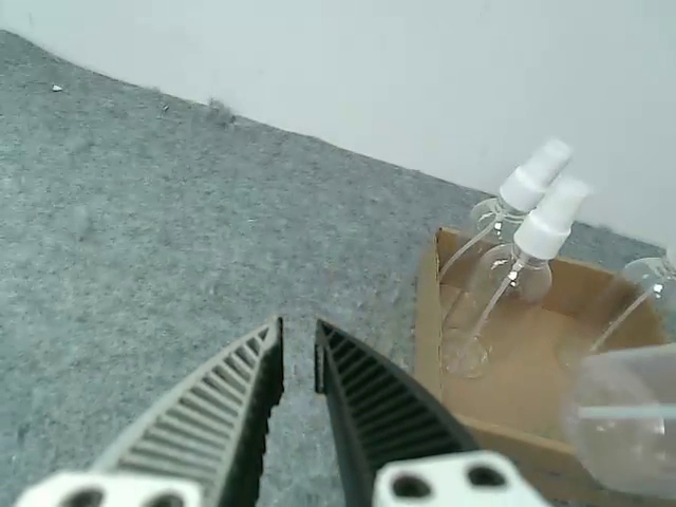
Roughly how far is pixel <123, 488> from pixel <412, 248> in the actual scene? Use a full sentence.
The vector from pixel <123, 488> to pixel <412, 248> has a length of 44.4 centimetres.
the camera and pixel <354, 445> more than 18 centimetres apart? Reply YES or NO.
NO
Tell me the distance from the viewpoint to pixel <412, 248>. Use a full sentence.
Pixel <412, 248> is at a depth of 49.8 centimetres.
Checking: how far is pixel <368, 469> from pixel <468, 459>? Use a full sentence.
The distance from pixel <368, 469> to pixel <468, 459> is 1.8 centimetres.
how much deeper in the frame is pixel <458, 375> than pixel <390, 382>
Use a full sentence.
Measured from the camera, pixel <458, 375> sits behind pixel <390, 382> by 29.6 centimetres.
